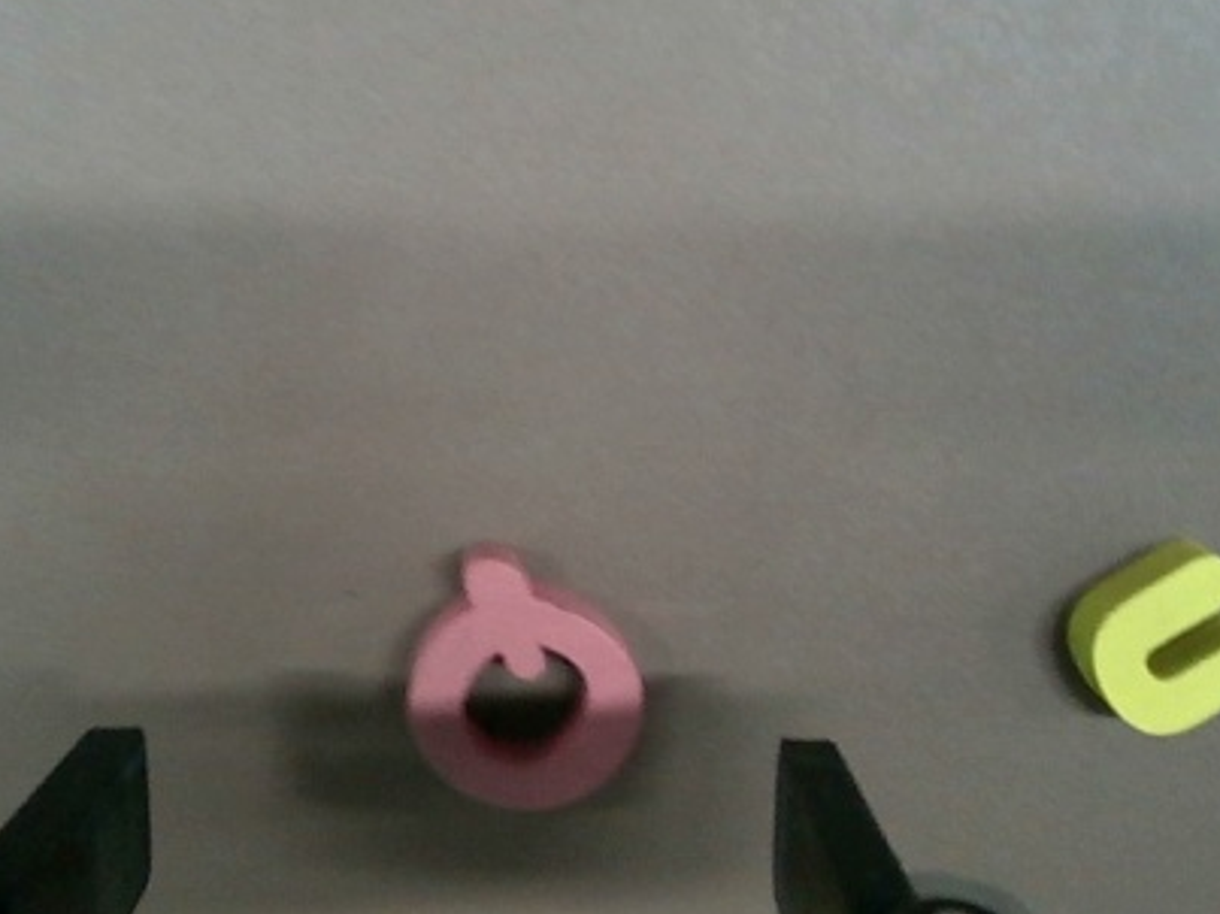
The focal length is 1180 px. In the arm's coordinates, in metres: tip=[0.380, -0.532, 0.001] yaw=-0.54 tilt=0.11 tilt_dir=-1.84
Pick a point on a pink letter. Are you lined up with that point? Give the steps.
Pink letter: at (519, 688)
Where the gripper would land: (463, 793)
Error right in the image: about 0.008 m
Error up in the image: about 0.013 m
Image right, in the arm's axes = (cos(yaw), sin(yaw)) = (cos(-0.54), sin(-0.54)) = (0.858, -0.514)
Image up, in the arm's axes = (-sin(yaw), cos(yaw)) = (0.514, 0.858)
Move = error right * image right + error up * image up = 0.008 * (0.858, -0.514) + 0.013 * (0.514, 0.858) = (0.014, 0.007) m
New position = tip + move = (0.380, -0.532) + (0.014, 0.007) = (0.394, -0.525) m
Length of the move = sqrt(0.014^2 + 0.007^2) = 0.016 m
Lined up (within 0.02 m)? 0.016 < 0.02, so yes
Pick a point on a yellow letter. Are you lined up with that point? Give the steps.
Yellow letter: at (1176, 640)
Where the gripper would land: (463, 793)
Error right in the image: about 0.104 m
Error up in the image: about 0.018 m
Image right, in the arm's axes = (cos(yaw), sin(yaw)) = (cos(-0.54), sin(-0.54)) = (0.858, -0.514)
Image up, in the arm's axes = (-sin(yaw), cos(yaw)) = (0.514, 0.858)
Move = error right * image right + error up * image up = 0.104 * (0.858, -0.514) + 0.018 * (0.514, 0.858) = (0.098, -0.038) m
New position = tip + move = (0.380, -0.532) + (0.098, -0.038) = (0.478, -0.570) m
Length of the move = sqrt(0.098^2 + (-0.038)^2) = 0.105 m
Lined up (within 0.02 m)? 0.105 >= 0.02, so no
